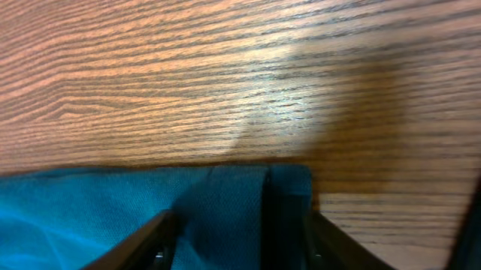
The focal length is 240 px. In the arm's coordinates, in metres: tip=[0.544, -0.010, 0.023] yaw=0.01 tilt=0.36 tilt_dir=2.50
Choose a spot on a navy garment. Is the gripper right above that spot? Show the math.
Navy garment: pixel (74, 209)
Where the gripper would land: (237, 223)
Error right in the image ≈ -0.094 m
Error up in the image ≈ -0.013 m, ignoring height (the point only appears above the landing spot because of the viewpoint)
Image right, in the arm's axes = (cos(yaw), sin(yaw)) = (cos(0.01), sin(0.01)) = (1.000, 0.010)
Image up, in the arm's axes = (-sin(yaw), cos(yaw)) = (-0.010, 1.000)
Move = error right × image right + error up × image up = -0.094 × (1.000, 0.010) + (-0.013) × (-0.010, 1.000) = (-0.094, -0.014) m
New position = tip + move = (0.544, -0.010) + (-0.094, -0.014) = (0.450, -0.024) m
Distance to move = √((-0.094)² + (-0.014)²) = 0.095 m
Lined up (within 0.02 m)? 0.095 ≥ 0.02, so no
